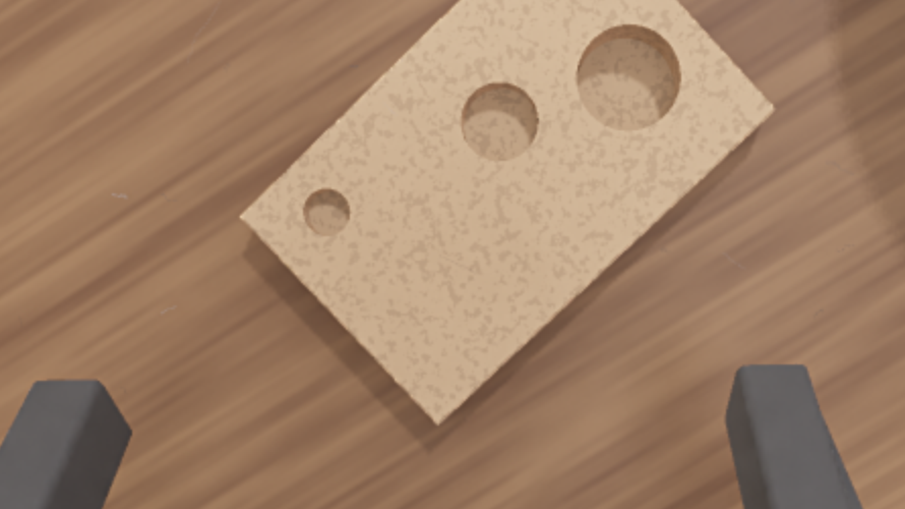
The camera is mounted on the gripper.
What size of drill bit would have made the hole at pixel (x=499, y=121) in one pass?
1.4 cm

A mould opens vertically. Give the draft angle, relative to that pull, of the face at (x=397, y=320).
90 degrees

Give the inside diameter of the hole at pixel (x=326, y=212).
0.9 cm

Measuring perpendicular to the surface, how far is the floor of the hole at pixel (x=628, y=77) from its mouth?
0.9 cm

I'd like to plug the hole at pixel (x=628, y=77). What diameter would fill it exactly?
1.9 cm

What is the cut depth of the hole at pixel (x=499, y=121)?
0.6 cm

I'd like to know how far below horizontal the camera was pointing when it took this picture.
83 degrees

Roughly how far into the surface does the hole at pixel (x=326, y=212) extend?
0.4 cm

